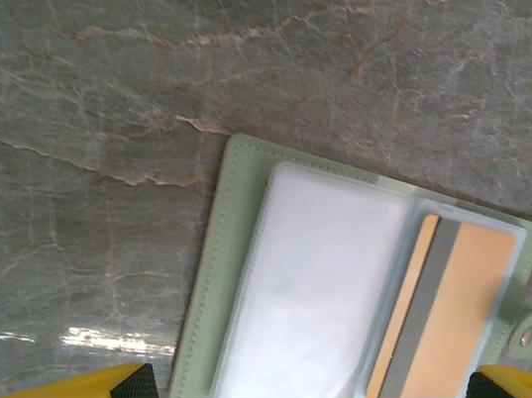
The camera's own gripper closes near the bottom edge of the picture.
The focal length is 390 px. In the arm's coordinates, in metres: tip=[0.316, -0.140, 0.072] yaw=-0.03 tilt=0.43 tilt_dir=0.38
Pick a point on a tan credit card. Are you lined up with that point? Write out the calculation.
Tan credit card: at (445, 312)
Going straight down, the gripper lands at: (250, 291)
Offset right in the picture ≈ 0.086 m
Offset up in the picture ≈ -0.022 m
Picture right, in the arm's axes = (cos(yaw), sin(yaw)) = (cos(-0.03), sin(-0.03)) = (1.000, -0.030)
Picture up, in the arm's axes = (-sin(yaw), cos(yaw)) = (0.030, 1.000)
Move = offset right * picture right + offset up * picture up = 0.086 * (1.000, -0.030) + (-0.022) * (0.030, 1.000) = (0.085, -0.025) m
New position = tip + move = (0.316, -0.140) + (0.085, -0.025) = (0.401, -0.165) m
Length of the move = sqrt(0.085^2 + (-0.025)^2) = 0.089 m
Lined up (within 0.02 m)? 0.089 >= 0.02, so no
